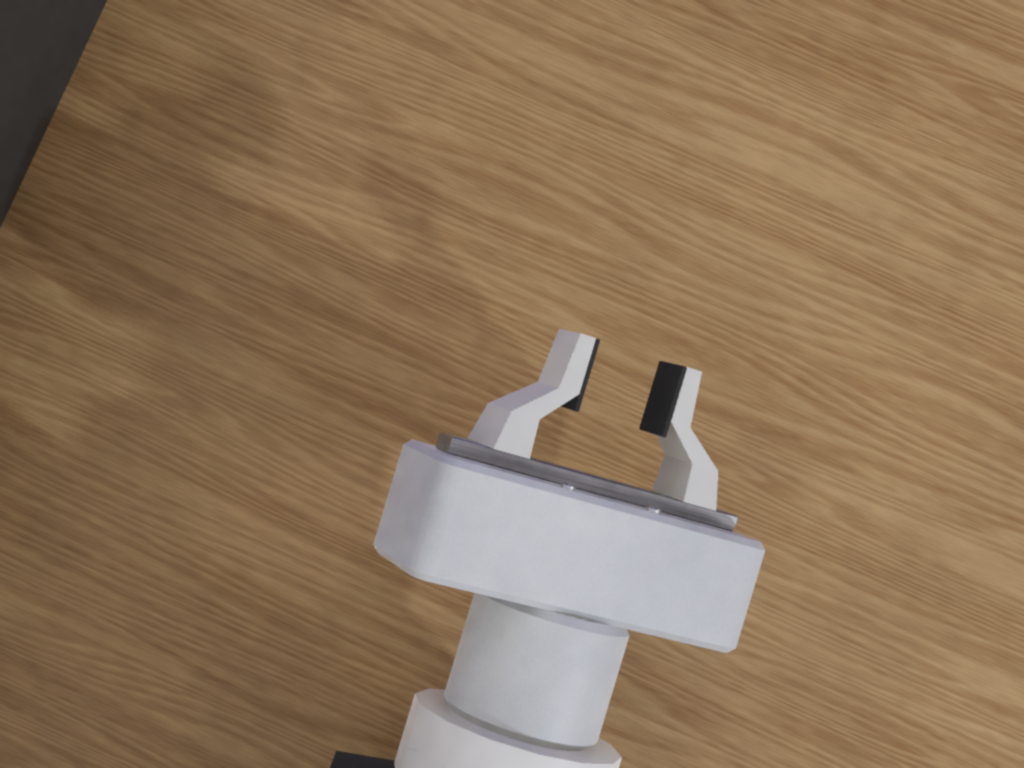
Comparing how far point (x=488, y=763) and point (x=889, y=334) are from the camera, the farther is point (x=889, y=334).
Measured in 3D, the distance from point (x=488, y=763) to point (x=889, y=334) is 10.0 inches.
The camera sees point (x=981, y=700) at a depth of 26.7 inches.
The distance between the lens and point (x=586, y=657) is 22.4 inches.
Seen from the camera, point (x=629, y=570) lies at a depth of 22.7 inches.
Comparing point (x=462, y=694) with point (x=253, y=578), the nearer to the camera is point (x=462, y=694).
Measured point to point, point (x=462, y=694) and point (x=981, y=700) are 9.0 inches apart.
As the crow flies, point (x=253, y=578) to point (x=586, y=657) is 6.7 inches.
